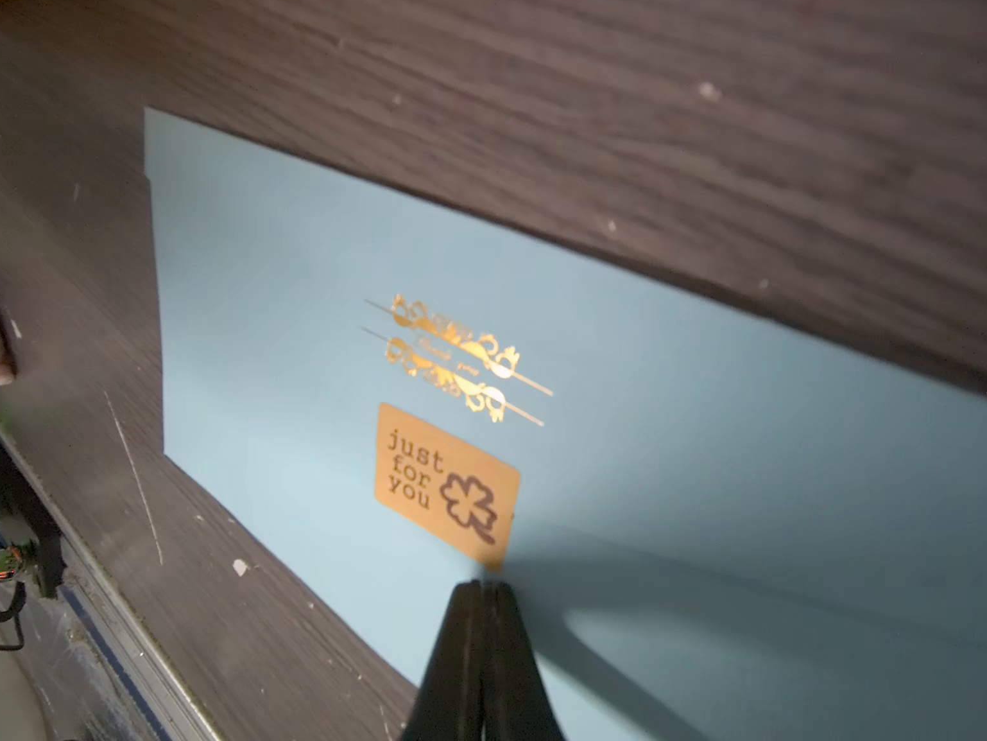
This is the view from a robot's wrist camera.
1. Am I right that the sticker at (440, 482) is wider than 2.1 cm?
Yes.
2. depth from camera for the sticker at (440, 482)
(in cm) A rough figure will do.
That's 9 cm.
